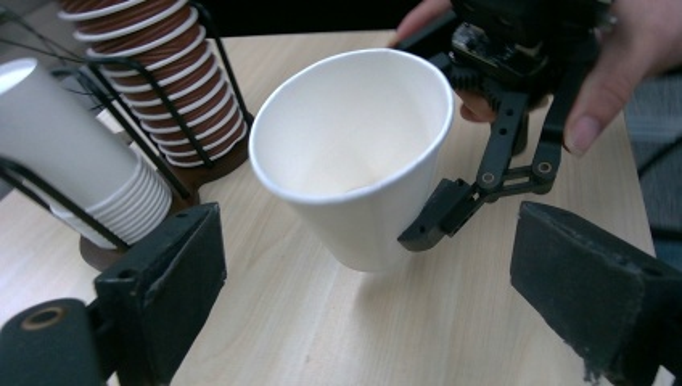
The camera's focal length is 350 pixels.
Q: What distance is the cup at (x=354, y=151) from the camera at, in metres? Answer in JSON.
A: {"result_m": 0.180}
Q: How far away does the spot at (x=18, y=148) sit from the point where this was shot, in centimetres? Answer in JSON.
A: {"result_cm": 21.3}
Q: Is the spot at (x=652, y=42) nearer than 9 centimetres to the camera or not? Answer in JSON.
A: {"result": false}
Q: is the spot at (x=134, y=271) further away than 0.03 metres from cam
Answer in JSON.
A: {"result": true}
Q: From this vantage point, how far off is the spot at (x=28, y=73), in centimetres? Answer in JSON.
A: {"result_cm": 20.9}
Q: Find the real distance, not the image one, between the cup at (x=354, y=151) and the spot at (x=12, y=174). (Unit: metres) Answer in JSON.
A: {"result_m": 0.248}
